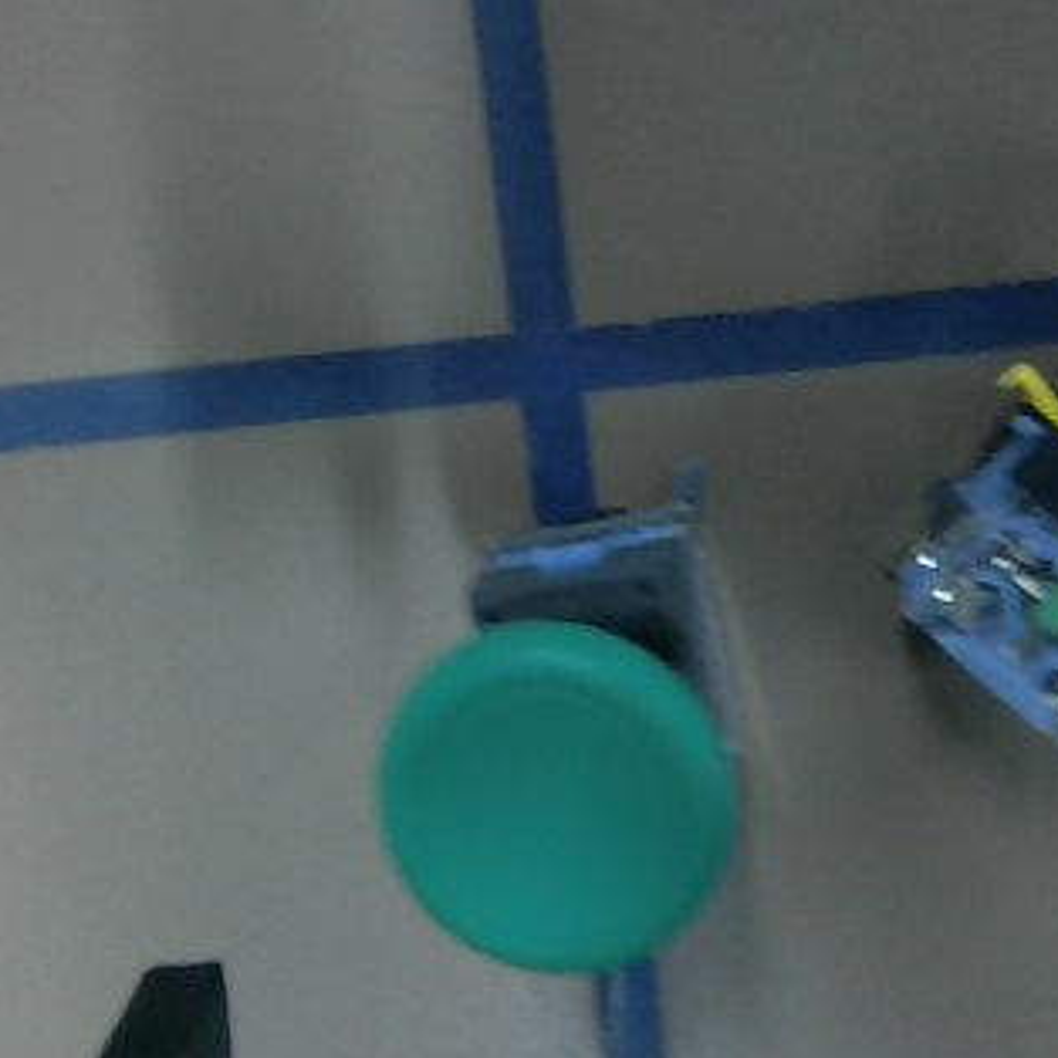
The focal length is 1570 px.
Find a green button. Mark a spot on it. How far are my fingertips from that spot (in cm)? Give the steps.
Where the fingertips would meet: at (695, 991), depth ≈ 16.0 cm
Green button: at (559, 792), depth ≈ 16.5 cm
Forward = object depth - fingertip depth = 16.5 - 16.0 = 0.5 cm
Right of the fingertips ≈ -1.4 cm
Down from the fingertips ≈ -1.9 cm
Total distance = √(forward² + right² + down²) = √(0.5² + (-1.4)² + (-1.9)²) = 2.4 cm
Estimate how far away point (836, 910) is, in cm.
25.0
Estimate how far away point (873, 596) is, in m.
0.24
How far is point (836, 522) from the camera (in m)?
0.24
